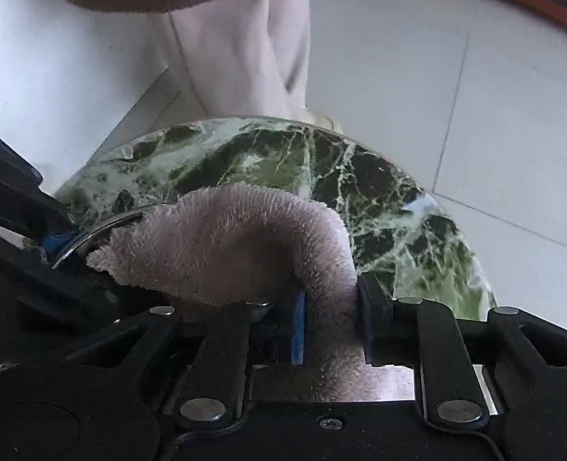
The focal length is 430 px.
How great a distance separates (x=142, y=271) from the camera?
0.536 feet

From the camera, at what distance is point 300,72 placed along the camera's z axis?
778mm

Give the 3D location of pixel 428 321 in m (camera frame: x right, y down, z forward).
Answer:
(0.031, 0.020, 0.089)

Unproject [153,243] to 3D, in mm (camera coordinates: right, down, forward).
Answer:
(-49, 5, 160)

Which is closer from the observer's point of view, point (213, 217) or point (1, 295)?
point (1, 295)

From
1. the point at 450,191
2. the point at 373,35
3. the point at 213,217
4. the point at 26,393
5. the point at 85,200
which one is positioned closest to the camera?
the point at 26,393

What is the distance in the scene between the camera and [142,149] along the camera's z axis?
266 millimetres

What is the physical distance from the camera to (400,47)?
1044mm

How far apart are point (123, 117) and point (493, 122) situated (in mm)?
854

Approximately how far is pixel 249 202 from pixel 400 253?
0.125 meters

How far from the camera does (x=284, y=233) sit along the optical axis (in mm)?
141

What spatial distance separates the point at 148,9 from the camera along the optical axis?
1.425 ft

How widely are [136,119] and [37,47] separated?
33.5 cm

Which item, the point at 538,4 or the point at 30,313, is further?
the point at 538,4

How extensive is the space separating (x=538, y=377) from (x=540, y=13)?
161.6cm

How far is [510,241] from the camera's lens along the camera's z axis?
0.798m

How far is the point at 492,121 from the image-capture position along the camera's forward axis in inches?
37.18

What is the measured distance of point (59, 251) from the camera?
6.46 inches

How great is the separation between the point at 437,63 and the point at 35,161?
3.155 ft

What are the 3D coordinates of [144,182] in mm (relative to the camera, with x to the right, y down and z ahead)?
(-85, -27, 256)

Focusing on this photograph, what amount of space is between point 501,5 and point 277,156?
4.492 ft

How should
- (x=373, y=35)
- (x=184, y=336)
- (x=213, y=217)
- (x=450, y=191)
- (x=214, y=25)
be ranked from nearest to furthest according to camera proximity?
(x=184, y=336)
(x=213, y=217)
(x=214, y=25)
(x=450, y=191)
(x=373, y=35)

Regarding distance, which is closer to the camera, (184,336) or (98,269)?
(184,336)
